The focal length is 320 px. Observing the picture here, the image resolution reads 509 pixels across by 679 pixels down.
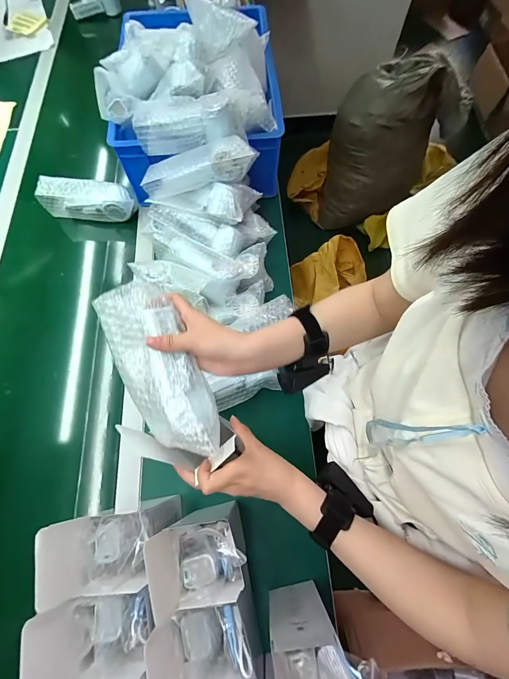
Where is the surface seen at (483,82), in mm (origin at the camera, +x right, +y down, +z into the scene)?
(1124, -1262, 1566)

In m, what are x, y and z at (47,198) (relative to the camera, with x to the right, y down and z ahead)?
(-0.453, -0.309, 0.698)

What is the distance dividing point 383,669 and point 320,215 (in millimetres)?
1633

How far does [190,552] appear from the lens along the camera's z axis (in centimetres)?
36.6

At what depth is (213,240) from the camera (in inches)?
24.66

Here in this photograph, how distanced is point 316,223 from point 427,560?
5.068 ft

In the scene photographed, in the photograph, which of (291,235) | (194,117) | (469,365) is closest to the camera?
(469,365)

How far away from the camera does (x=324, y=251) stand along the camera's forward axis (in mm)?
1011

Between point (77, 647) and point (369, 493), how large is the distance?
35.8cm

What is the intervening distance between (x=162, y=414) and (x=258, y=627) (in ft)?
1.266

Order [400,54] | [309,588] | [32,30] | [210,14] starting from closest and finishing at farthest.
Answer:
[309,588], [210,14], [32,30], [400,54]

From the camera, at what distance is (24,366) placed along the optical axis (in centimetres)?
111.2

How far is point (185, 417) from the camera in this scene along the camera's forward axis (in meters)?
0.342

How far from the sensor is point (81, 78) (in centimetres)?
117.3

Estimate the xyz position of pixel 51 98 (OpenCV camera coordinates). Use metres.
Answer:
(-0.727, -0.862, 1.141)

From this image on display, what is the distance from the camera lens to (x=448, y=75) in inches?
44.27

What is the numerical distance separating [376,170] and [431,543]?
4.758ft

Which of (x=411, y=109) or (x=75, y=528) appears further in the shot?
(x=411, y=109)

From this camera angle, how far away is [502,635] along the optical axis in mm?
264

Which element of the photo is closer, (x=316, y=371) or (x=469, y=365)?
(x=469, y=365)

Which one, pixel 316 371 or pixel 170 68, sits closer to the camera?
pixel 316 371

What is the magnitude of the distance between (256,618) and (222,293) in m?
0.520

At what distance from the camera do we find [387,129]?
1.252m
